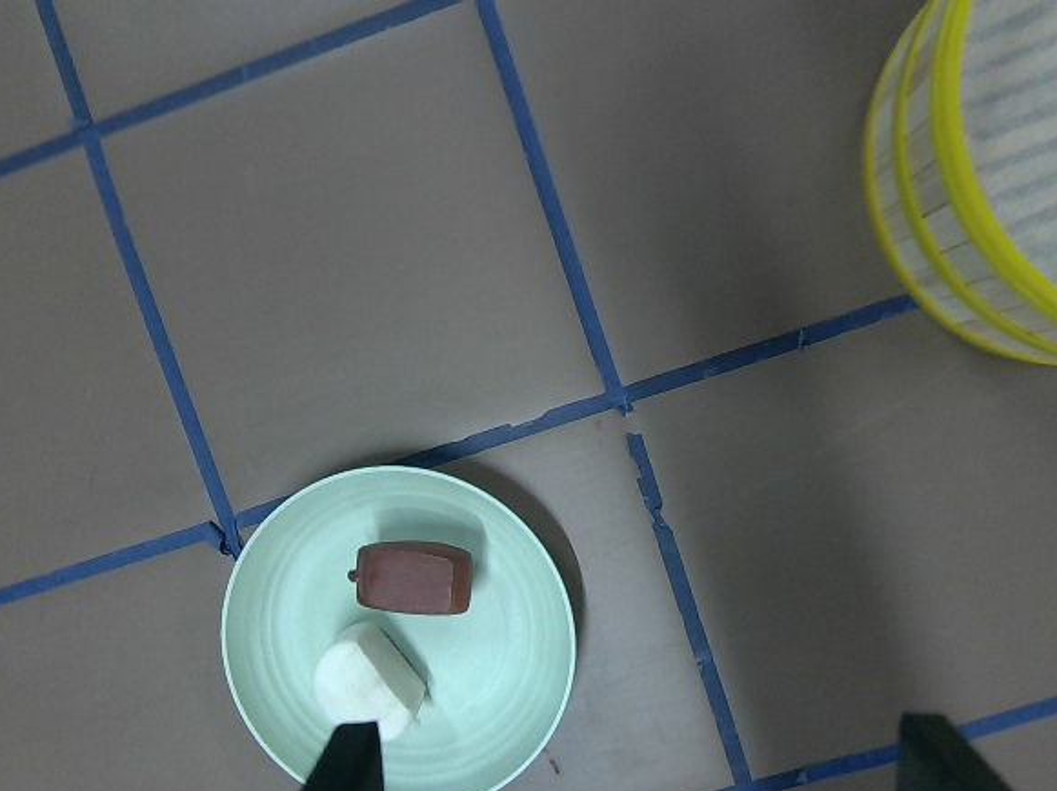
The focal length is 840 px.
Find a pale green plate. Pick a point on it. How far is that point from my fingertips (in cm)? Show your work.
Where the fingertips would meet: pixel (634, 742), depth ≈ 16.0 cm
Pale green plate: pixel (497, 662), depth ≈ 48.2 cm
Ahead = object depth − fingertip depth = 48.2 − 16.0 = 32.2 cm
Right of the fingertips ≈ -5.3 cm
Down from the fingertips ≈ 7.0 cm
Straight-line distance = √(ahead² + right² + down²) = √(32.2² + (-5.3)² + 7.0²) = 33.4 cm
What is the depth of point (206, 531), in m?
0.493
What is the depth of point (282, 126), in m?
0.472
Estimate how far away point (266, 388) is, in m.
0.485
